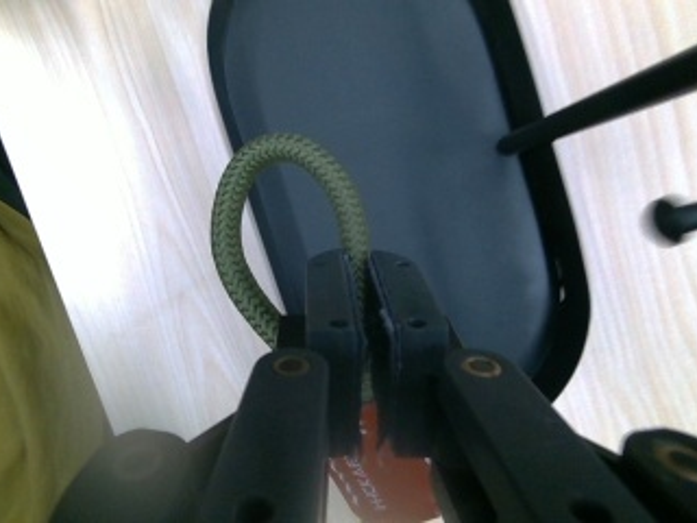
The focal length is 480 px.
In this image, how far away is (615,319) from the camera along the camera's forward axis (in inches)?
11.35

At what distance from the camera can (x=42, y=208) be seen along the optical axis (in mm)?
262

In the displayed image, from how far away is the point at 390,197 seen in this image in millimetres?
270

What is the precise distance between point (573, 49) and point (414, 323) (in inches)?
10.04

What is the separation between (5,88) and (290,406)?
11.52 inches

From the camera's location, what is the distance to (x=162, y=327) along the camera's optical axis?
273 mm

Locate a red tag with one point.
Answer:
(388, 476)

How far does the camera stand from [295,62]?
261 mm

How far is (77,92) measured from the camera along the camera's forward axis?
25.7 cm

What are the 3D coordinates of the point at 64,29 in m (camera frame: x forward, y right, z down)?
(0.253, -0.160, -0.130)

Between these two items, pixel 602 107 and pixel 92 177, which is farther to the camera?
pixel 92 177

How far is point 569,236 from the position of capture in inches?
9.93

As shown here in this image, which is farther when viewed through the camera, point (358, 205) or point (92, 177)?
point (92, 177)

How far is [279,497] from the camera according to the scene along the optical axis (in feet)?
0.158

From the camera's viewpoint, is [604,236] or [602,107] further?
[604,236]

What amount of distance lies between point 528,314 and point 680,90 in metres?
0.160

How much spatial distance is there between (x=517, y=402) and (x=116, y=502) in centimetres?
5.0

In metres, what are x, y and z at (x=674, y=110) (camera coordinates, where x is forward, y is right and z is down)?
(0.276, 0.181, -0.085)
